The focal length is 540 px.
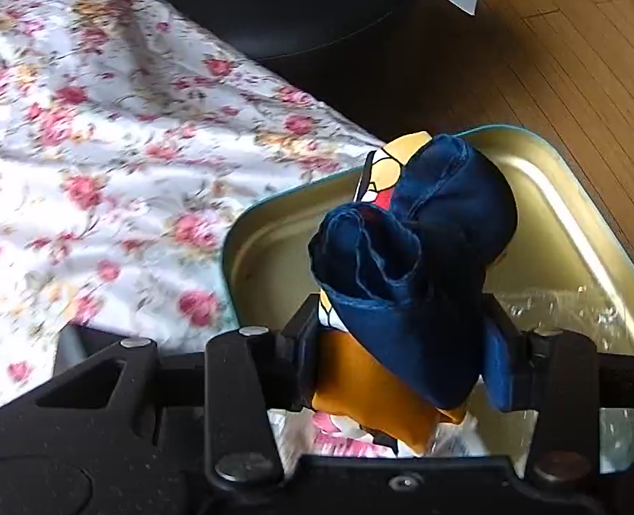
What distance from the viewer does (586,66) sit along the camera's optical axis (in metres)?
0.789

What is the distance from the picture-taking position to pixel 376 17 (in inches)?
19.51

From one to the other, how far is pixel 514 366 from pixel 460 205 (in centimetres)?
4.5

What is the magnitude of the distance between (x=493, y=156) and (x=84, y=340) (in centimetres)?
23.8

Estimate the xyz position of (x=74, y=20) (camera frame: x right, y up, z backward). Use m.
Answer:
(-0.204, 0.181, -0.378)

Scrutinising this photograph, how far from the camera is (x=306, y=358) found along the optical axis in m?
0.109

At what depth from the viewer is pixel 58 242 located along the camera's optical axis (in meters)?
0.281

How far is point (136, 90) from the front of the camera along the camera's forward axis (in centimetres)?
35.6

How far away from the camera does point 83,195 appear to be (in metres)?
0.293

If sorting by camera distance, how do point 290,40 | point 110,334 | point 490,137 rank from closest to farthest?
1. point 110,334
2. point 490,137
3. point 290,40

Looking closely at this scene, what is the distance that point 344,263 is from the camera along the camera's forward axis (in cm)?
11.2

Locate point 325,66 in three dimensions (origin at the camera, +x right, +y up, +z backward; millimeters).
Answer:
(6, 184, -500)

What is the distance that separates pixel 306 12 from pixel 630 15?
0.739 m

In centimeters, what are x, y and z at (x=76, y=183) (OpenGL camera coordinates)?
(-14.1, 3.8, -29.1)

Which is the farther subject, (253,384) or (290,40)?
(290,40)

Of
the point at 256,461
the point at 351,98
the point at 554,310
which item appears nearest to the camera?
the point at 256,461

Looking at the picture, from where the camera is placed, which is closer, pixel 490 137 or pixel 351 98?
pixel 490 137

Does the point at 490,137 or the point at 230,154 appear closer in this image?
the point at 490,137

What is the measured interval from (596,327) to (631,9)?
2.988 feet

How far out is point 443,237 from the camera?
11.4 cm

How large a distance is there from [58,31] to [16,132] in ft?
0.334

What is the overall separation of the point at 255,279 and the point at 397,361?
0.616 ft

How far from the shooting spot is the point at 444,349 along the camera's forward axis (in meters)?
0.106
